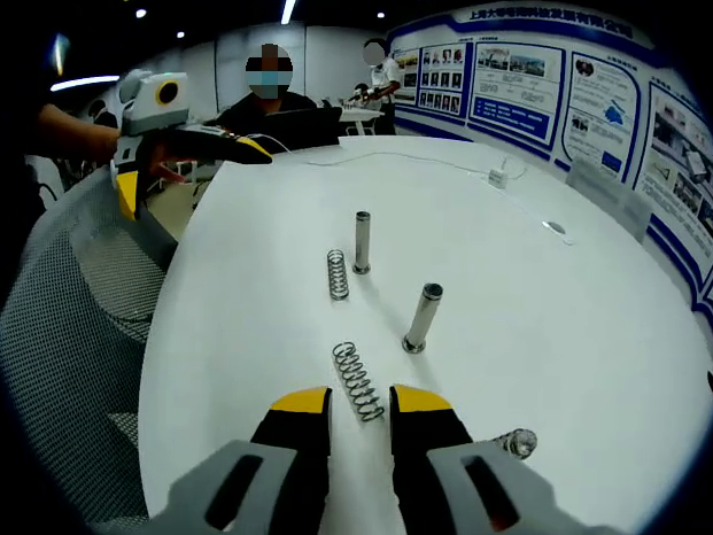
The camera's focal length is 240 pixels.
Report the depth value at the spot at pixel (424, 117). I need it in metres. 3.084 m
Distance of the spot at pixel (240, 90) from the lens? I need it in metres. 3.074 m
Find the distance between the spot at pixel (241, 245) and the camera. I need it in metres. 0.255 m
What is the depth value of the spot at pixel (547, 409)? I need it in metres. 0.112 m
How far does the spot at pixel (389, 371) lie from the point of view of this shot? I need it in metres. 0.149 m
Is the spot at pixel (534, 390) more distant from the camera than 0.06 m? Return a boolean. true
